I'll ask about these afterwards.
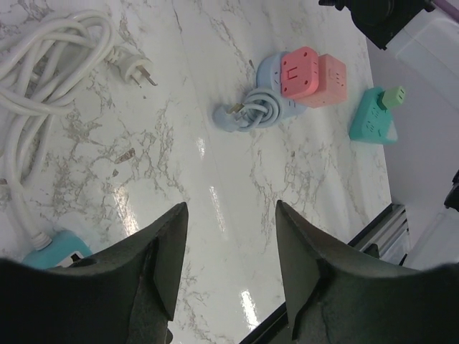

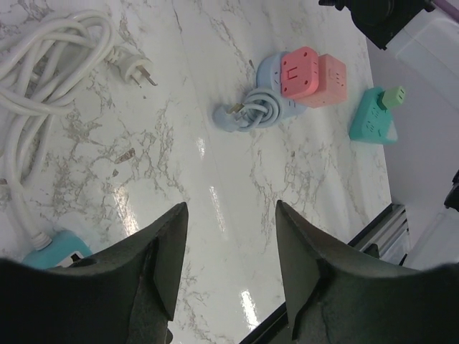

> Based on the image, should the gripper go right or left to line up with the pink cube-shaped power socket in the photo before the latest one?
right
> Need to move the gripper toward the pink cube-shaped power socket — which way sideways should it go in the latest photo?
right
